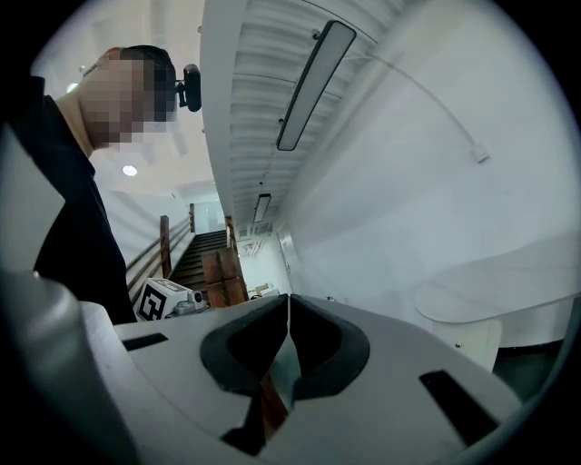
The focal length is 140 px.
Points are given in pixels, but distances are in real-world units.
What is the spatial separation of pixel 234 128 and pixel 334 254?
2.012 metres

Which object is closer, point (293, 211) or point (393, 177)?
point (393, 177)

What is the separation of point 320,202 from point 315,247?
31.59 inches

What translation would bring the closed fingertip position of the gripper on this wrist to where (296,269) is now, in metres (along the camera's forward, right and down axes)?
(3.419, 0.145, 1.029)

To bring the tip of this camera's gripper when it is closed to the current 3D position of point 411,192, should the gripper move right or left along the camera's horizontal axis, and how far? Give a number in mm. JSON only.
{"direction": "right", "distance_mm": 882}

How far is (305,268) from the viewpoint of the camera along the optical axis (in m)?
2.933

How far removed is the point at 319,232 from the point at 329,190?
0.721m

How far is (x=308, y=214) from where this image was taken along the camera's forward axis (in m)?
2.386

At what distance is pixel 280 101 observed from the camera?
1.061 metres

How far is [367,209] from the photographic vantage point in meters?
1.220

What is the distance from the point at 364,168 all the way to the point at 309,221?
139.0 cm

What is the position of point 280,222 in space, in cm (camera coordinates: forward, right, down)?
(407.2, -30.4, -15.8)

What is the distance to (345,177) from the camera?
4.603 ft

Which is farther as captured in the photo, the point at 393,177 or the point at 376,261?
the point at 376,261

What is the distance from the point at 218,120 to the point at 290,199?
7.315ft

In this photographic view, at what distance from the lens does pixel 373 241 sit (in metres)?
1.216

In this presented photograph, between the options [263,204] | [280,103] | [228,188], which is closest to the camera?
[280,103]

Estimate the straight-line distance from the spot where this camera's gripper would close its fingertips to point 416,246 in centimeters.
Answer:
118.6

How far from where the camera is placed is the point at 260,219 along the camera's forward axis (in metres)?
3.501

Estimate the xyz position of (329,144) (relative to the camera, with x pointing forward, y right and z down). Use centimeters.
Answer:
(148.5, 47.1, -101.2)

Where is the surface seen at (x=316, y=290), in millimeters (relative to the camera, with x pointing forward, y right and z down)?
(2622, 512, 1258)

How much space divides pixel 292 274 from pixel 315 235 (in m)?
2.141

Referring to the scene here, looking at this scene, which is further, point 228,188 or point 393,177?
point 228,188

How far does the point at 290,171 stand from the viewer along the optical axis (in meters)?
2.366

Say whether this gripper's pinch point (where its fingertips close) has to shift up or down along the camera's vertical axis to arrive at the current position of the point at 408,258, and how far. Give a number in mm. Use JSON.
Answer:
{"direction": "down", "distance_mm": 187}

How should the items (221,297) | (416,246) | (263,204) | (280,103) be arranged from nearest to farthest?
(221,297), (416,246), (280,103), (263,204)

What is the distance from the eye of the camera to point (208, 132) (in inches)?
38.00
